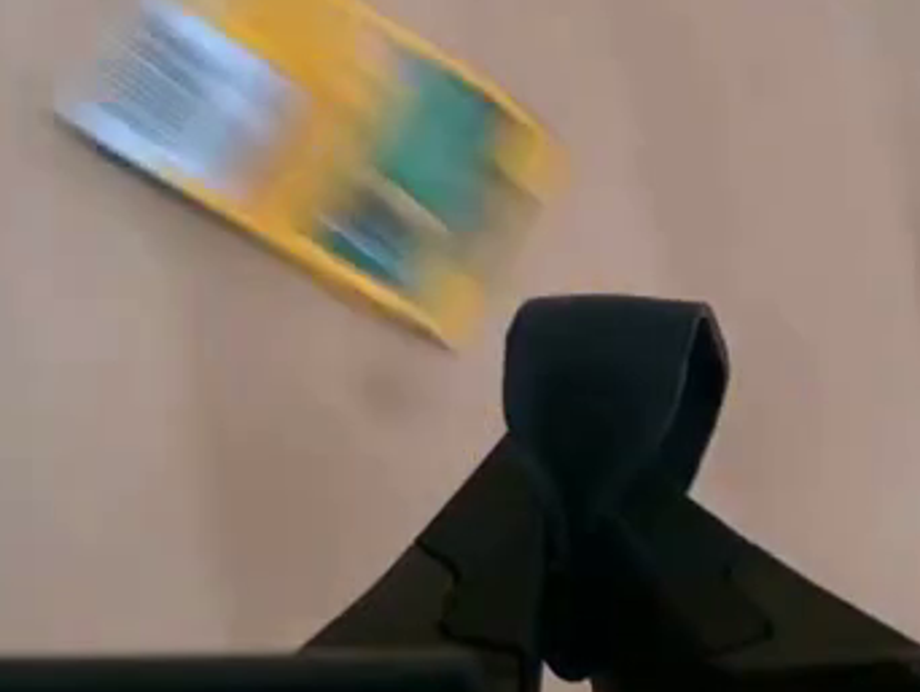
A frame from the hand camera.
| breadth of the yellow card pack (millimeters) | 70 |
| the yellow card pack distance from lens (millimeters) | 233 |
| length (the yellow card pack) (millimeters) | 120 |
